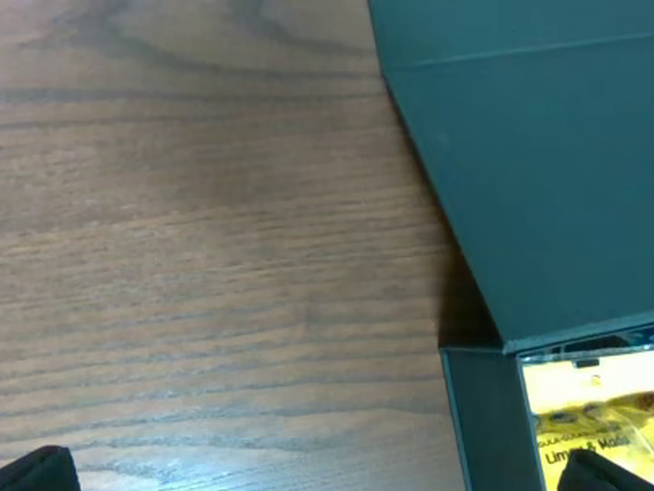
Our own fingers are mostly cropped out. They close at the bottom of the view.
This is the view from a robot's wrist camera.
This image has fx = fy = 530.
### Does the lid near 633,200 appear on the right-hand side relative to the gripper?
yes

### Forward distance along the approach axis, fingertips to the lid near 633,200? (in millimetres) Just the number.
178

